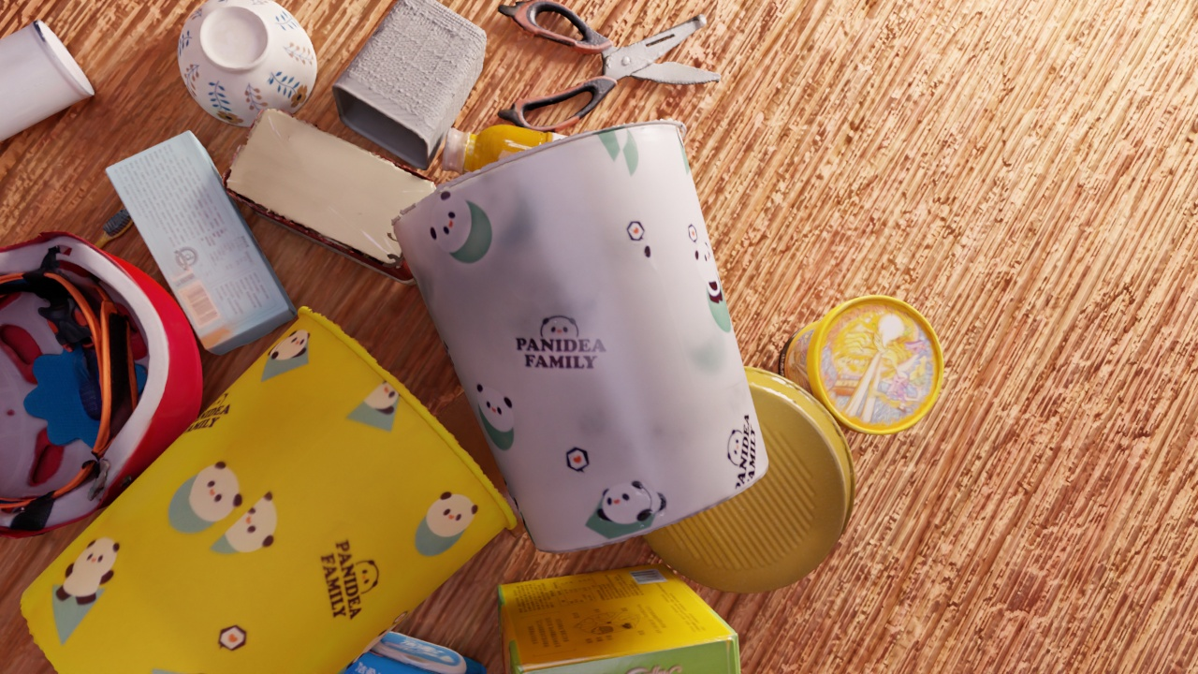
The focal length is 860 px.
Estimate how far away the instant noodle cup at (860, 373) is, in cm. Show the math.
Endpoints: (802, 328), (917, 422)
Actual size ≈ 13.4 cm
Apparent size = √((917 − 802)² + (422 − 328)²) = 149 px
Depth = focal length × actual size ÷ apparent size = 860 × 13.4 ÷ 149 = 77.3 cm
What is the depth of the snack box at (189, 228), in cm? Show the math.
Endpoints: (148, 148), (255, 340)
Actual size ≈ 18.5 cm
Apparent size = √((255 − 148)² + (340 − 148)²) = 220 px
Depth = focal length × actual size ÷ apparent size = 860 × 18.5 ÷ 220 = 72.3 cm
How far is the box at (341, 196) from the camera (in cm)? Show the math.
Endpoints: (225, 185), (412, 275)
Actual size ≈ 17.2 cm
Apparent size = √((412 − 225)² + (275 − 185)²) = 208 px
Depth = focal length × actual size ÷ apparent size = 860 × 17.2 ÷ 208 = 71.1 cm
